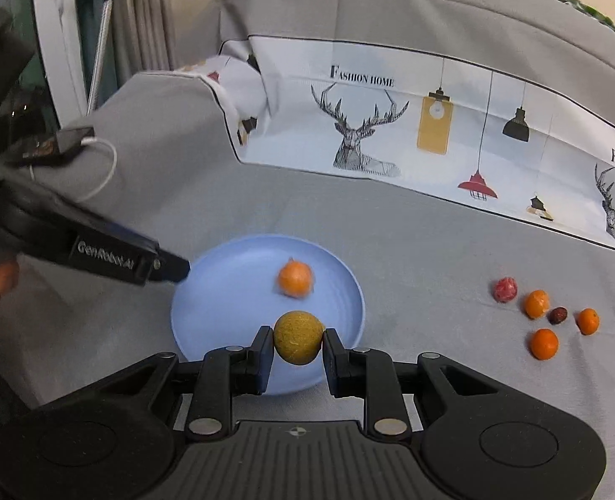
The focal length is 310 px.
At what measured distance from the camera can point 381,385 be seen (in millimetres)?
75

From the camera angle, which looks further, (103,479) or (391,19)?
(391,19)

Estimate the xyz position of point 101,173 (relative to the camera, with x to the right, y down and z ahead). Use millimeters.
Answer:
(-243, -93, 307)

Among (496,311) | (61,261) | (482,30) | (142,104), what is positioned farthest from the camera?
(482,30)

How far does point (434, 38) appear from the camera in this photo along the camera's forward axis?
461 millimetres

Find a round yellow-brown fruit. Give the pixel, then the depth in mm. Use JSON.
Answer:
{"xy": [298, 337], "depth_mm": 129}

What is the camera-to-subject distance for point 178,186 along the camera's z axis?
17.21 inches

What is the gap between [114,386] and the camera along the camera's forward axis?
67 mm

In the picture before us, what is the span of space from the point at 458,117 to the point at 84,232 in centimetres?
61.5

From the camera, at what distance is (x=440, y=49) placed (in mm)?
467

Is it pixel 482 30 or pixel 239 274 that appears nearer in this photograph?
pixel 239 274

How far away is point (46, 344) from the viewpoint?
0.236 m

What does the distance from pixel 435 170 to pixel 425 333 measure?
352mm

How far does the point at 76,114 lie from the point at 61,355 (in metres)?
0.976

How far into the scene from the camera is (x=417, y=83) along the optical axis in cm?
51.9

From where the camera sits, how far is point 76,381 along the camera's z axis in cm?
24.7

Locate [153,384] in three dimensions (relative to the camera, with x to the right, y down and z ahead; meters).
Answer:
(-0.040, 0.035, 0.069)

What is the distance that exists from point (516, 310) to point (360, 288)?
21.7 cm
